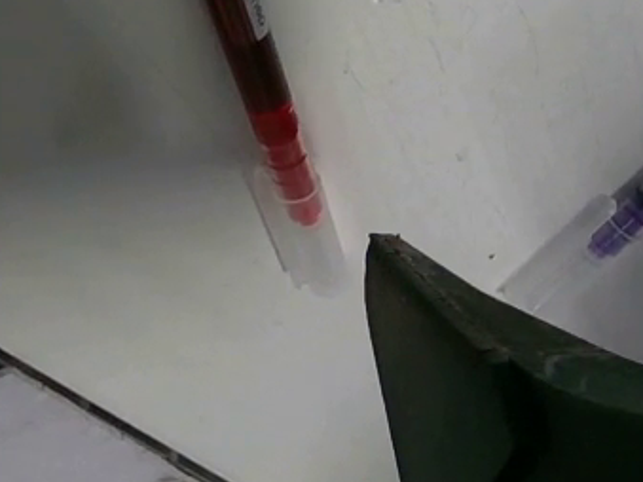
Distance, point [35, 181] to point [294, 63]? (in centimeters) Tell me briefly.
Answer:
The straight-line distance between point [35, 181] and point [294, 63] is 6.2 centimeters.
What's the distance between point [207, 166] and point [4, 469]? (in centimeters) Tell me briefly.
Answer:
Measured point to point, point [207, 166] and point [4, 469] are 14.5 centimeters apart.
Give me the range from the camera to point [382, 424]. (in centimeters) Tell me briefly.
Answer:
Measured from the camera, point [382, 424] is 28.8 centimeters away.
